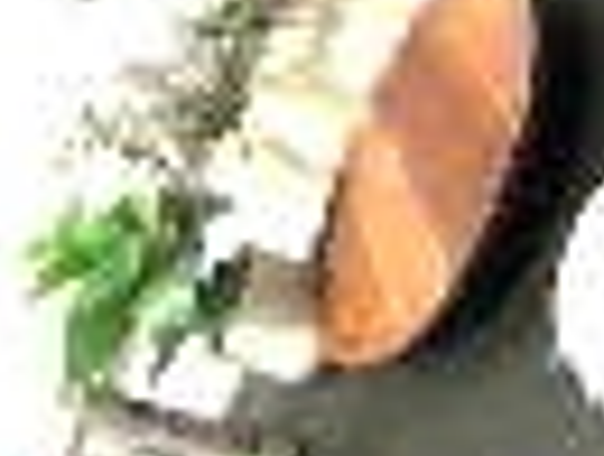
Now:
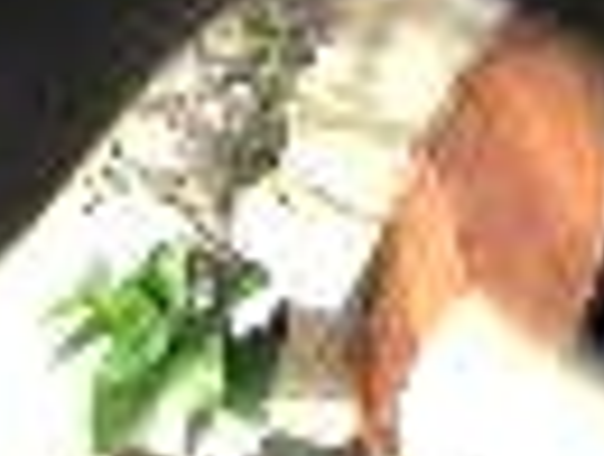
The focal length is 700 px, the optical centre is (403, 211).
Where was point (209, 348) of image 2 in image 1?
[179, 270]
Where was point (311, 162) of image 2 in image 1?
[271, 123]
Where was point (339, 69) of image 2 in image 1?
[296, 49]
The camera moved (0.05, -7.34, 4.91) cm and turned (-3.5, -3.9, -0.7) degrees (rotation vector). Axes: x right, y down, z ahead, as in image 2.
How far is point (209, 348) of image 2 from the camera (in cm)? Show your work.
Match in image 1: (179, 270)
Lens distortion: too large to triangulate
Depth by eye ≈ 40.4 cm
